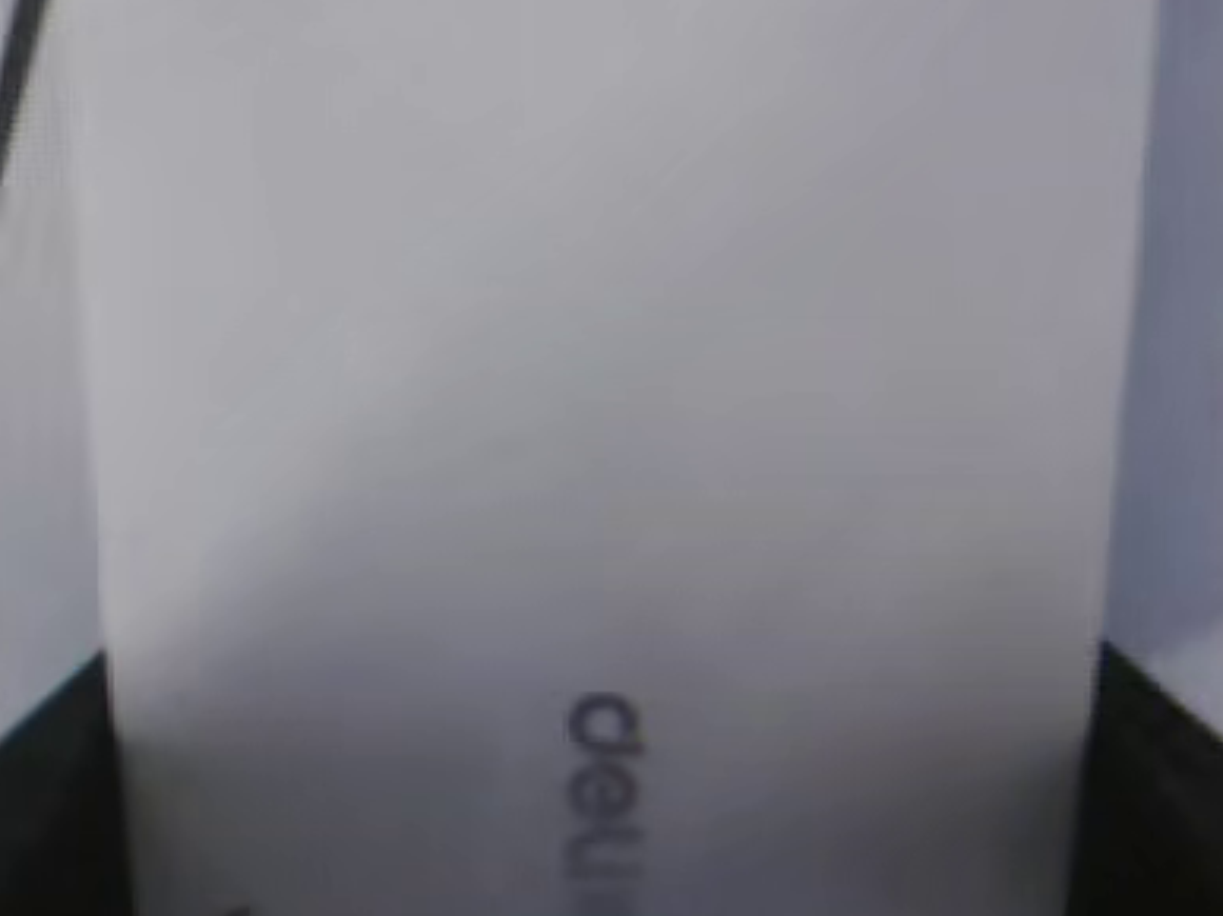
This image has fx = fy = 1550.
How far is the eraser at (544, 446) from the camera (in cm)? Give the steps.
Physical span ≈ 6.0 cm
Edges: (93, 446), (1117, 446)
Span in the image = 1117 − 93 = 1024 px
Depth = focal length × physical span ÷ span in the image = 1550 × 6.0 ÷ 1024 = 9.1 cm
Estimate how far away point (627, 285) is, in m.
0.088
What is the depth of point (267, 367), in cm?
8.9
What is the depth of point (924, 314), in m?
0.089
